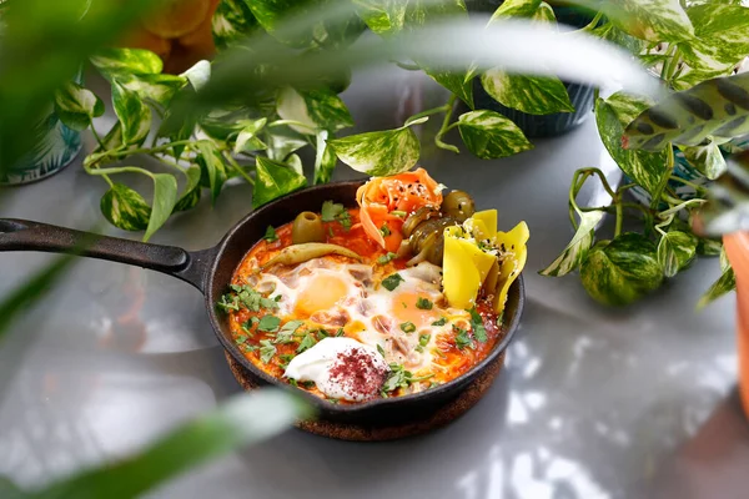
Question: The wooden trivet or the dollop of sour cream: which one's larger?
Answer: The wooden trivet.

